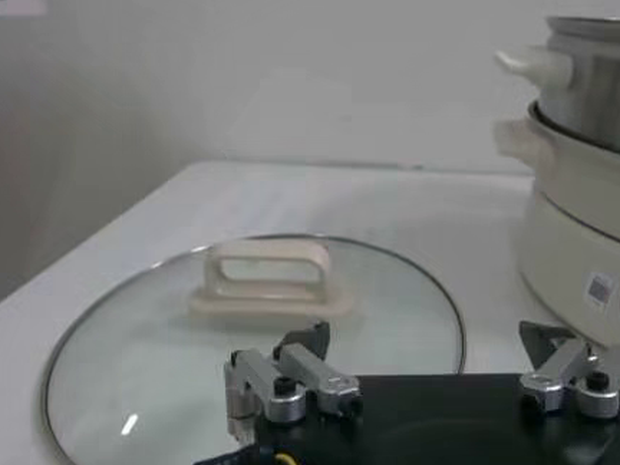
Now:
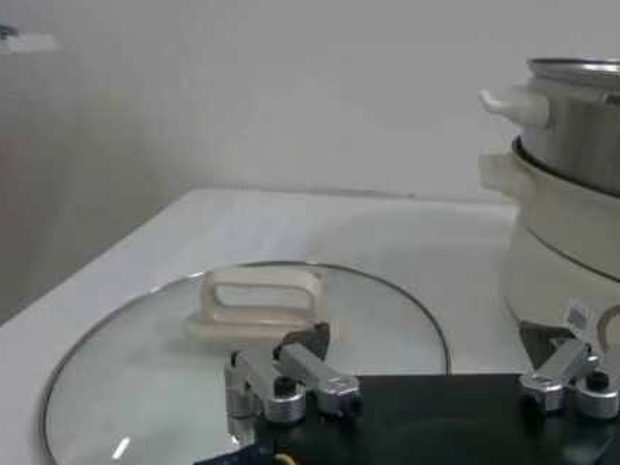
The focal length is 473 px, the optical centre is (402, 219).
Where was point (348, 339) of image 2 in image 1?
[357, 313]
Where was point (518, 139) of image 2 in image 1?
[535, 104]
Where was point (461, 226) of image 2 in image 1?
[471, 197]
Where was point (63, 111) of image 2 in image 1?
[57, 82]
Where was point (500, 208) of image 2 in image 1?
[515, 179]
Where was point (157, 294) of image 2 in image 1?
[159, 270]
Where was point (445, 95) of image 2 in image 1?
[454, 61]
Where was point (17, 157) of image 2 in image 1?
[12, 131]
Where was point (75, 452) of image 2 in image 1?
[79, 430]
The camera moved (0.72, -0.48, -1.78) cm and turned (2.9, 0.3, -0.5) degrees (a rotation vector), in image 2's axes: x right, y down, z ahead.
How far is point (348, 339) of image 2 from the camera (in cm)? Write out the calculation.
Match in image 1: (357, 313)
Lens distortion: small
Corrected for the turn = (357, 313) rotated by (-2.9, -0.3, 0.5) degrees = (353, 338)
Shift in x = 353 - 348 = 5 px, too small to triangulate
Estimated depth ~ 38.5 cm
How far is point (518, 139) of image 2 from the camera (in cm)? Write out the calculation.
Match in image 1: (535, 104)
Lens distortion: small
Corrected for the turn = (535, 104) rotated by (-2.9, -0.3, 0.5) degrees = (532, 130)
Shift in x = 532 - 518 = 14 px
Pixels from centre = 532 - 402 = 130 px
Depth = (focal length * move right - pixels from centre * move ahead) / shift = (473 * 0.72 - 130 * (-1.78)) / 14 = (340.56 - (-231.4)) / 14 = 571.96 / 14 = 40.9 cm
